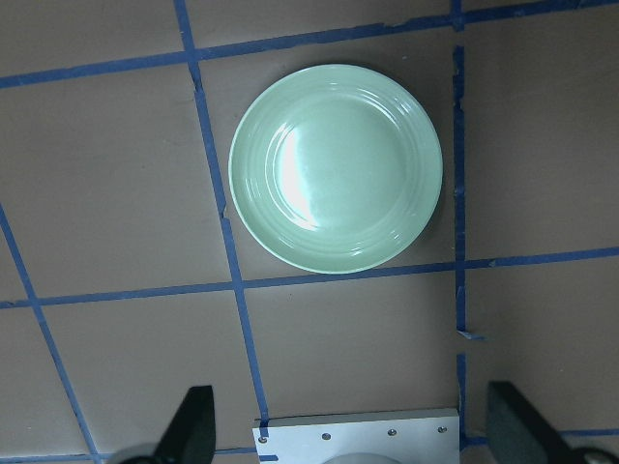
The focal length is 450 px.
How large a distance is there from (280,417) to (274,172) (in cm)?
31.1

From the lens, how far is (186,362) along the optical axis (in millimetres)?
534

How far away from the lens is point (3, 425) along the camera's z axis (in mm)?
588

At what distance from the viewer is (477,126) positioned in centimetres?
41.7

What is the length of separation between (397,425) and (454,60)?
1.331 feet

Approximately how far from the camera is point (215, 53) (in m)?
0.407

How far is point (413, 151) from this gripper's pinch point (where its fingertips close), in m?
0.303

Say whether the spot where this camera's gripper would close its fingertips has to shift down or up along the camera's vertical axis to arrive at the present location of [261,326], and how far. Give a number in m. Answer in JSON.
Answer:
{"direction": "down", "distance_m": 0.048}

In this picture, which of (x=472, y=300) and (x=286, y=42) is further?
(x=472, y=300)

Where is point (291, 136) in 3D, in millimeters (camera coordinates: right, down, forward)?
(-19, -92, 424)

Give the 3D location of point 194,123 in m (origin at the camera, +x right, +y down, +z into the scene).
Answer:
(-0.112, -0.106, 0.431)

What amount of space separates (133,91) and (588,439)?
0.643 m

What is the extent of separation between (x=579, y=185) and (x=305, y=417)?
1.313 feet

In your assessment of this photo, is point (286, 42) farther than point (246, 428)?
No

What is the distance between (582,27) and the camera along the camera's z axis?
15.06 inches

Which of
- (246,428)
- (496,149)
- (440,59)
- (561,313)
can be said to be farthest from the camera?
(246,428)

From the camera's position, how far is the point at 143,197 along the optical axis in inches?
18.16

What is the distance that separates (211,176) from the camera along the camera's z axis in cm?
44.9

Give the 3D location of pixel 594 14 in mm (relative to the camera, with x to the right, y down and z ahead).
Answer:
(240, -186, 379)

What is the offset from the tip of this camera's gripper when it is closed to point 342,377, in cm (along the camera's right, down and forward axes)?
(2.4, 11.2, 36.8)

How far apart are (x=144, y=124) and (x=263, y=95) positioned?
12.3 cm

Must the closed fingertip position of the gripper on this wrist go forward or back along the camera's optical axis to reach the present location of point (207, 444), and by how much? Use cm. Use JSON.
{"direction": "back", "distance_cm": 2.1}

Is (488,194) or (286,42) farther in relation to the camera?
(488,194)

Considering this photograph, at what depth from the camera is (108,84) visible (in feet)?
1.383

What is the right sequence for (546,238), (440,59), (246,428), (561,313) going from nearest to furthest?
(440,59) < (546,238) < (561,313) < (246,428)

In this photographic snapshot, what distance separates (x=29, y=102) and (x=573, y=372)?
64.1cm

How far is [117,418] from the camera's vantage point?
22.51 inches
